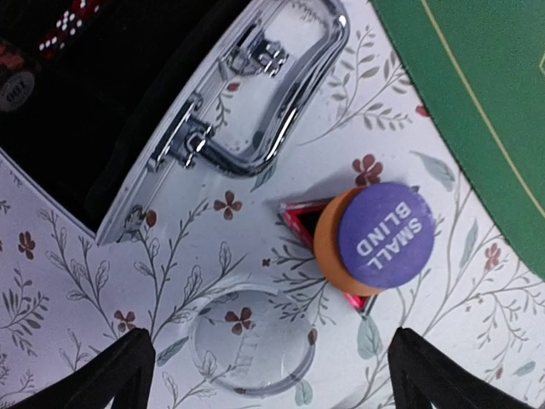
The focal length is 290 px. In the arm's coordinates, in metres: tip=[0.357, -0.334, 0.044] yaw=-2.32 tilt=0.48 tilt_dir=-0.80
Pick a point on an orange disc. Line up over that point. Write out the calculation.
Orange disc: pixel (326, 250)
Spot straight below the gripper: (269, 313)
Gap right in the picture ~ 0.024 m
Gap up in the picture ~ 0.032 m
Picture right, in the arm's axes = (cos(yaw), sin(yaw)) = (cos(-2.32), sin(-2.32)) = (-0.681, -0.732)
Picture up, in the arm's axes = (-sin(yaw), cos(yaw)) = (0.732, -0.681)
Move = gap right * picture right + gap up * picture up = 0.024 * (-0.681, -0.732) + 0.032 * (0.732, -0.681) = (0.007, -0.039) m
New position = tip + move = (0.357, -0.334) + (0.007, -0.039) = (0.364, -0.373) m
Distance to move = sqrt(0.007**2 + (-0.039)**2) = 0.040 m
Lined up to begin with (within 0.02 m)? 0.040 >= 0.02, so no
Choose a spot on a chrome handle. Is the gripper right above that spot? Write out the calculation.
Chrome handle: pixel (301, 83)
Spot straight below the gripper: (269, 313)
Gap right in the picture ~ 0.014 m
Gap up in the picture ~ 0.106 m
Picture right, in the arm's axes = (cos(yaw), sin(yaw)) = (cos(-2.32), sin(-2.32)) = (-0.681, -0.732)
Picture up, in the arm's axes = (-sin(yaw), cos(yaw)) = (0.732, -0.681)
Move = gap right * picture right + gap up * picture up = 0.014 * (-0.681, -0.732) + 0.106 * (0.732, -0.681) = (0.068, -0.082) m
New position = tip + move = (0.357, -0.334) + (0.068, -0.082) = (0.425, -0.416) m
Distance to move = sqrt(0.068**2 + (-0.082)**2) = 0.107 m
Lined up (within 0.02 m)? 0.107 >= 0.02, so no
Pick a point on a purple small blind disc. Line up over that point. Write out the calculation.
Purple small blind disc: pixel (387, 227)
Spot straight below the gripper: (269, 313)
Gap right in the picture ~ 0.049 m
Gap up in the picture ~ 0.041 m
Picture right, in the arm's axes = (cos(yaw), sin(yaw)) = (cos(-2.32), sin(-2.32)) = (-0.681, -0.732)
Picture up, in the arm's axes = (-sin(yaw), cos(yaw)) = (0.732, -0.681)
Move = gap right * picture right + gap up * picture up = 0.049 * (-0.681, -0.732) + 0.041 * (0.732, -0.681) = (-0.003, -0.064) m
New position = tip + move = (0.357, -0.334) + (-0.003, -0.064) = (0.354, -0.398) m
Distance to move = sqrt((-0.003)**2 + (-0.064)**2) = 0.064 m
Lined up to begin with (within 0.02 m)? 0.064 >= 0.02, so no
